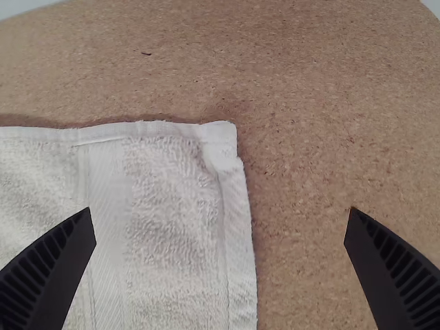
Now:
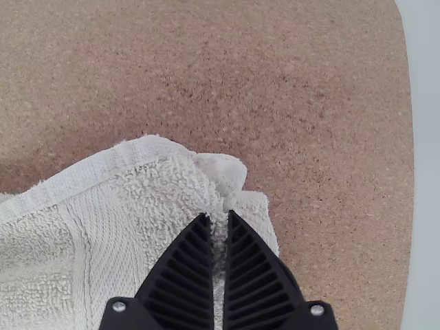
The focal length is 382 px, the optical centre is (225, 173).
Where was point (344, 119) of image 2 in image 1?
[408, 169]
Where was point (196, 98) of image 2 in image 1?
[271, 172]
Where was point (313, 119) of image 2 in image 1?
[381, 175]
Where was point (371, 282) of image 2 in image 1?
hidden
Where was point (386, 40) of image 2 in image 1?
out of view
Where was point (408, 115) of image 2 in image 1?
out of view
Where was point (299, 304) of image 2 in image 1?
on the gripper
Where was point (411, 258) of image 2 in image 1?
out of view
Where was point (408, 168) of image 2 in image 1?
out of view
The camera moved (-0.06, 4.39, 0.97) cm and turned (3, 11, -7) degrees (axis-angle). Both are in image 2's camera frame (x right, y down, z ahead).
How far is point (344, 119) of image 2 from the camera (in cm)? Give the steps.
Same point in image 1: (408, 169)
Lens distortion: too large to triangulate
Depth ≈ 17.8 cm
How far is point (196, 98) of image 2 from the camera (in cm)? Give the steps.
Same point in image 1: (271, 172)
Lens distortion: small
With the camera's turn undone = (271, 172) rotated by (-3, -11, 7) degrees = (196, 193)
Parallax in y = 193 - 98 = 95 px
Pixels from centre = 193 - 173 = 20 px
Depth = (focal length · move down - pixels from centre · move ahead) / parallax = (382 · 4.39 - 20 · 0.97) / 95 = (1676.98 - 19.4) / 95 = 1657.58 / 95 = 17.4 cm
